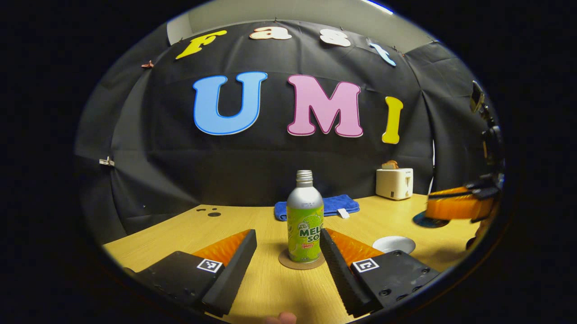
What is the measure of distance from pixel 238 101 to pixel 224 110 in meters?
0.066

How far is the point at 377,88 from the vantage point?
21.47 inches

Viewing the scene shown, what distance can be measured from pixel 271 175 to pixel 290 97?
0.347 meters

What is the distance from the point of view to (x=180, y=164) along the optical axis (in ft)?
1.530

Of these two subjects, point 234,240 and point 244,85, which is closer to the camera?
point 234,240

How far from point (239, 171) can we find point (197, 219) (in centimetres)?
25.5

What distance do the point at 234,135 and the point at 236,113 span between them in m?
0.094

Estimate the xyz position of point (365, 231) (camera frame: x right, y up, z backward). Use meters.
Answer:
(0.201, -0.198, -0.296)

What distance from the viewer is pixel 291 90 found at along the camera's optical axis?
0.497 meters

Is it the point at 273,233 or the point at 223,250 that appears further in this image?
the point at 273,233

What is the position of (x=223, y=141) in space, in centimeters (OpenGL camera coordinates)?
(-23.7, 9.5, -48.8)

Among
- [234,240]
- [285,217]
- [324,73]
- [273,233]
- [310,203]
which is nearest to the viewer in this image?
[234,240]

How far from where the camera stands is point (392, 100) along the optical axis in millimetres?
565

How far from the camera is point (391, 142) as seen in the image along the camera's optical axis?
60.7 centimetres

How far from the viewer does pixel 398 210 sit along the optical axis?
1.277ft

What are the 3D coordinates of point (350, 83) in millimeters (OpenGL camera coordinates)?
(292, 424, -522)

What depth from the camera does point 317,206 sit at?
0.193m

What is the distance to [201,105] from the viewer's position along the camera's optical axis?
44.8 cm

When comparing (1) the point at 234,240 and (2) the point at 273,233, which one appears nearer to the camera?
(1) the point at 234,240

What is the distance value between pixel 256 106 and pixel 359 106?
44.6 cm

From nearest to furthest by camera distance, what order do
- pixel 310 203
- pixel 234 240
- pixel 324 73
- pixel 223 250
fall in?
1. pixel 223 250
2. pixel 234 240
3. pixel 310 203
4. pixel 324 73

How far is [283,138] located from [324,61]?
1.600 feet

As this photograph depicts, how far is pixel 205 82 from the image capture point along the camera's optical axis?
434 mm
